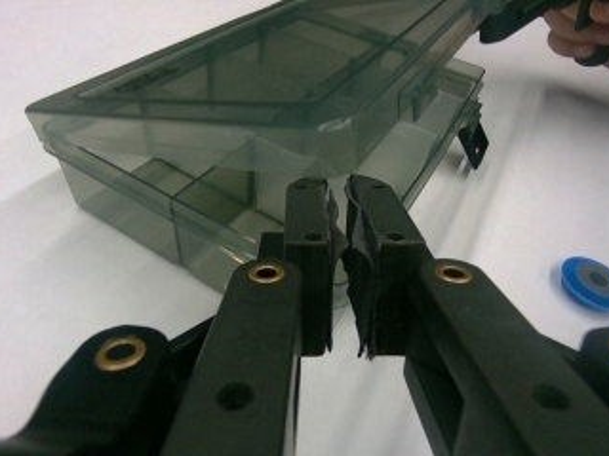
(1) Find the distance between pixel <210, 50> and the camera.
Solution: Somewhere near 21.1 cm.
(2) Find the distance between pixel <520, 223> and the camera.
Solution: Somewhere near 21.6 cm.
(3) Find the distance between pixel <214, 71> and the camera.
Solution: Somewhere near 20.7 cm.
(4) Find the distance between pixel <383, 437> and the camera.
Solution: Somewhere near 13.2 cm.
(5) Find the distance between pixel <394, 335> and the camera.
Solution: Somewhere near 8.6 cm.
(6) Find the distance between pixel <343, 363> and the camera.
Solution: Somewhere near 14.9 cm.
